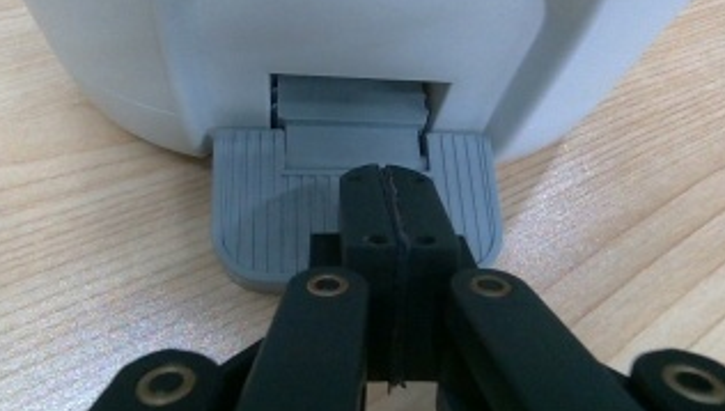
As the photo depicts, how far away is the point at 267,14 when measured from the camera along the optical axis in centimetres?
9.3

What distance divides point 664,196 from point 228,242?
0.12m

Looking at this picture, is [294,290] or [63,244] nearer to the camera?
[294,290]

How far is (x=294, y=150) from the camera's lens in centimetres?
12.0

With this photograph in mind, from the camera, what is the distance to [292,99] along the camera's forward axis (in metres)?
0.12

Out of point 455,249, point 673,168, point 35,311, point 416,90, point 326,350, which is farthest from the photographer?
point 673,168

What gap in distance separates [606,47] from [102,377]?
4.90 inches

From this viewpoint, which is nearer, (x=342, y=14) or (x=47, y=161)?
(x=342, y=14)

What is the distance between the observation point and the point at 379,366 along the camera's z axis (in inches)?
3.35

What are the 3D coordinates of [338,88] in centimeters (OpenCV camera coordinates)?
(-0.6, -2.9, 12.6)

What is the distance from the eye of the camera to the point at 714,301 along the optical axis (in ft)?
0.43

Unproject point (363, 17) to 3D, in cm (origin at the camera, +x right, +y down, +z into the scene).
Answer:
(0.0, -3.6, 9.5)

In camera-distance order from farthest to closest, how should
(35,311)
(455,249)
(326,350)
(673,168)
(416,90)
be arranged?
(673,168)
(416,90)
(35,311)
(455,249)
(326,350)

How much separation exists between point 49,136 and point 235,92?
0.189 feet

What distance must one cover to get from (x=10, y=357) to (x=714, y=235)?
0.588 ft

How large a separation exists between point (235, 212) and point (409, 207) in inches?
1.65

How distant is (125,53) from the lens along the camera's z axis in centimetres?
9.7

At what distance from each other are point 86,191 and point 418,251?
8.9cm

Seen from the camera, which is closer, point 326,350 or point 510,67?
point 326,350

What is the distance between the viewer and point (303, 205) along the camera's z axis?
0.336 ft

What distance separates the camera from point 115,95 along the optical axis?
111 millimetres

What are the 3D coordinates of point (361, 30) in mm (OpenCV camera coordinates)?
(0, -34, 98)

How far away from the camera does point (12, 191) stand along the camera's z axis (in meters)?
0.12
